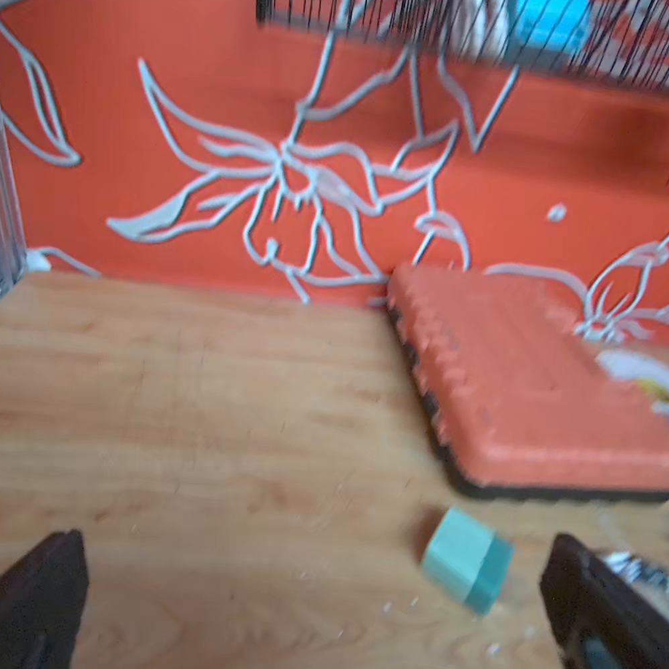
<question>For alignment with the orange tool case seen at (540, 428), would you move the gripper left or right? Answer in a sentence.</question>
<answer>To reach the orange tool case seen at (540, 428), the hand has to go right.</answer>
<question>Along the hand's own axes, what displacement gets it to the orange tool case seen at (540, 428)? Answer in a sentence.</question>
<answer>Shift 16.1 cm to the right, 13.5 cm down and 19.0 cm forward.</answer>
